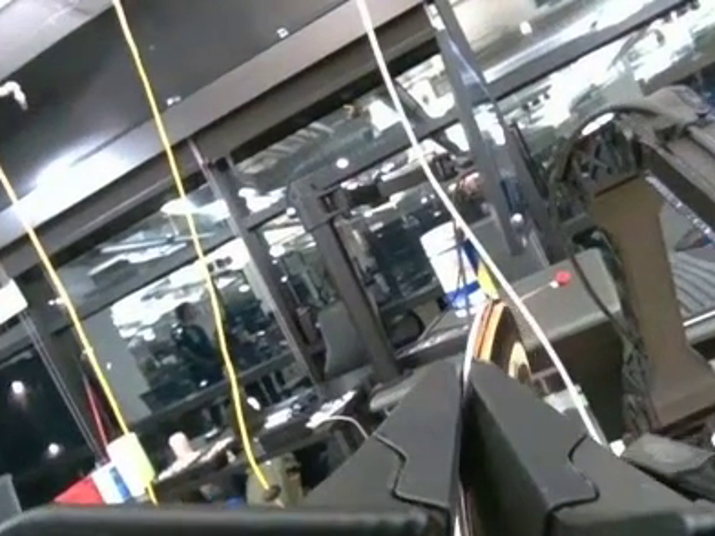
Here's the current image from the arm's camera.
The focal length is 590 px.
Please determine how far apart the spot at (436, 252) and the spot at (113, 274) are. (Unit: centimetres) ~289 cm.
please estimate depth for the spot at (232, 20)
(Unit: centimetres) ~310 cm.
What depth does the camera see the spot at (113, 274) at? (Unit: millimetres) ~3728 mm.
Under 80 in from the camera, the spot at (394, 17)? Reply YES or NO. NO.
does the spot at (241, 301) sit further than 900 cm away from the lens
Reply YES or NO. NO.
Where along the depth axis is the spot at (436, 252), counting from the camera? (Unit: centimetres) ~138 cm.
